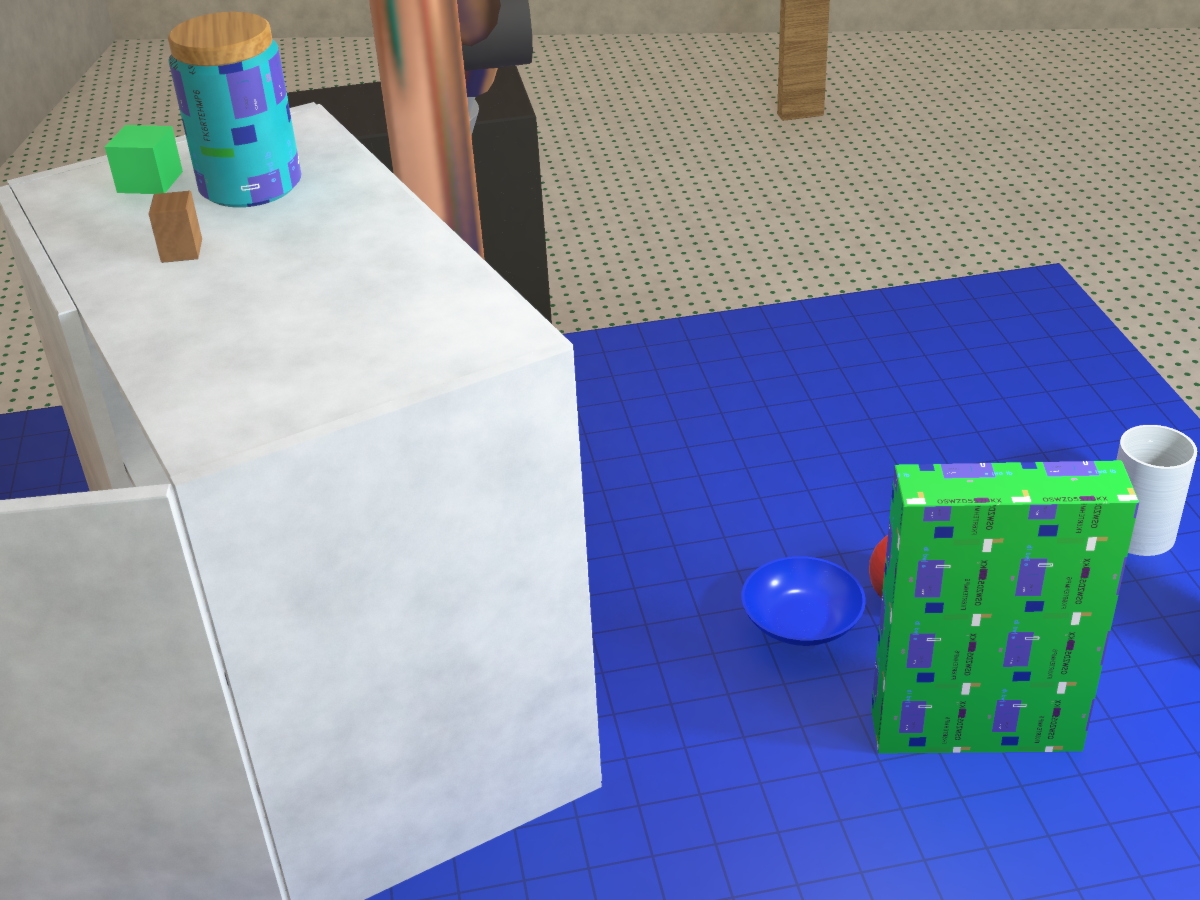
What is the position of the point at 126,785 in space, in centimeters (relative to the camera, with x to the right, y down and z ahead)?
(-34.0, 24.1, 105.8)

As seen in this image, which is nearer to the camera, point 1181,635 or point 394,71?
point 394,71

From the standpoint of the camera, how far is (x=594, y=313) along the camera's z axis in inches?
134.92

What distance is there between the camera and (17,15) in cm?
428.4

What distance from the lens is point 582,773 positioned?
1.273 metres

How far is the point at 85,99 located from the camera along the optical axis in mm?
4560

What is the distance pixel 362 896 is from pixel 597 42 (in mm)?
3917

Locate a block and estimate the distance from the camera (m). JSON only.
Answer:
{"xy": [175, 226], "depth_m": 1.127}

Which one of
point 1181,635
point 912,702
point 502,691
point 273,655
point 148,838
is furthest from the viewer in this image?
point 1181,635

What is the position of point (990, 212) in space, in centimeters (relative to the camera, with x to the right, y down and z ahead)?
(98.9, -60.1, 372.8)

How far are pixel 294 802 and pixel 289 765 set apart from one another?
40 millimetres

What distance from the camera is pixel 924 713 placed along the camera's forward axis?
128.0 cm

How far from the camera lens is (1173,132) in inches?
159.17

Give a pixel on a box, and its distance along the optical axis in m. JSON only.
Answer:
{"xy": [998, 604], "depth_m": 1.200}

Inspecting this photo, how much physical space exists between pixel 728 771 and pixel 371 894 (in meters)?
0.326

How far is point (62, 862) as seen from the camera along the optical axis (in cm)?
110.0

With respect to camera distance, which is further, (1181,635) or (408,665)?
(1181,635)

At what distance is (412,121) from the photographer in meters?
1.309

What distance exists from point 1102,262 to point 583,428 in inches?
86.61
